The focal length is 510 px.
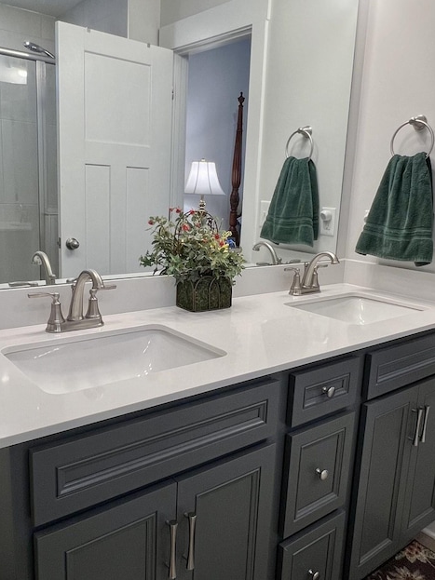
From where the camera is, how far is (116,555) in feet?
3.09

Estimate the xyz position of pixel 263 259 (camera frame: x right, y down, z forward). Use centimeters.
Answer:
(17, -12, 193)

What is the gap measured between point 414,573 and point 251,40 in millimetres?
1905

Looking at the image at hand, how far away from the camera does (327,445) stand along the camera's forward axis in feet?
4.43

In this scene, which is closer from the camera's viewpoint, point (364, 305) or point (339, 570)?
point (339, 570)

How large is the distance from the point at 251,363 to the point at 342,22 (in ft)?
5.00

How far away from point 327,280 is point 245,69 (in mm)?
885

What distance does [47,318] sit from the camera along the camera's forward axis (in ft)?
4.54

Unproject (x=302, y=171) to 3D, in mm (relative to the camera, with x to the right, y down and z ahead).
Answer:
(331, -462, 2008)

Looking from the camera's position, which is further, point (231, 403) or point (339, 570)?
point (339, 570)

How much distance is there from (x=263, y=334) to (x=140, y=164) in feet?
2.10

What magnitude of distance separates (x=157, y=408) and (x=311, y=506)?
2.09ft

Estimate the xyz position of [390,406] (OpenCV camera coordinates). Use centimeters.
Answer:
(51, 34, 151)

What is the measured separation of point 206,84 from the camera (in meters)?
1.67

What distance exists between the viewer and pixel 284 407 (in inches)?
48.2

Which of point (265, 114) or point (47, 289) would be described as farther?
point (265, 114)

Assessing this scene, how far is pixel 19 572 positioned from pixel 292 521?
27.7 inches

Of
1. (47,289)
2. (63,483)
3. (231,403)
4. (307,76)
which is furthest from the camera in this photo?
(307,76)

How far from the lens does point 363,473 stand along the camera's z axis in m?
1.47

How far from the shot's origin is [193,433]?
1023 millimetres

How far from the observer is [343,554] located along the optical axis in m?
1.52

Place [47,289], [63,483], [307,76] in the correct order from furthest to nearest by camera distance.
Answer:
[307,76], [47,289], [63,483]

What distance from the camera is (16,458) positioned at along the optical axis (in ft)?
2.64
